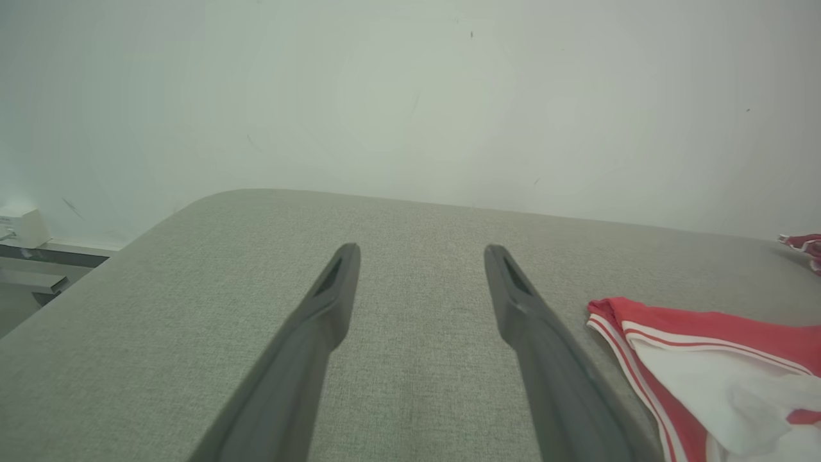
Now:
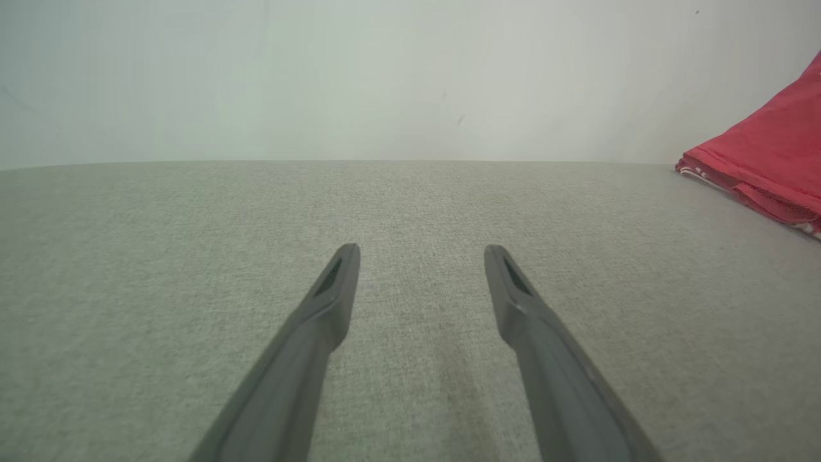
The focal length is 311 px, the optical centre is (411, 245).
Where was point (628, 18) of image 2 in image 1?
[684, 113]
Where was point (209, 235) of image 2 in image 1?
[401, 241]
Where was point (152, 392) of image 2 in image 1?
[402, 297]
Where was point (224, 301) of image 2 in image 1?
[420, 270]
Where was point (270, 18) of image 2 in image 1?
[414, 108]
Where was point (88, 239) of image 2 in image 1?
[343, 234]
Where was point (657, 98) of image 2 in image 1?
[712, 175]
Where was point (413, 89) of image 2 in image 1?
[503, 157]
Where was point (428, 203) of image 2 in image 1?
[513, 239]
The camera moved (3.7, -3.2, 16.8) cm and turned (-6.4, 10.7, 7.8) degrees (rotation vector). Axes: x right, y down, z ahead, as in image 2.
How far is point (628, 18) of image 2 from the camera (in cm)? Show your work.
Match in image 1: (684, 113)
Lens distortion: too large to triangulate
Estimated depth ≈ 46.4 cm
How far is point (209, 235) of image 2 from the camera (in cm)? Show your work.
Match in image 1: (401, 241)
Lens distortion: small
With the camera's turn undone = (401, 241) rotated by (6.4, -10.7, -7.8) degrees = (339, 211)
Disparity in x = 339 - 209 = 130 px
Pixels from centre = 339 - 411 = -72 px
Depth = (focal length · move right - pixels from centre · move ahead) / disparity = (311 · 3.7 - (-72) · 16.8) / 130 = (1150.7 - (-1209.6)) / 130 = 2360.3 / 130 = 18.2 cm
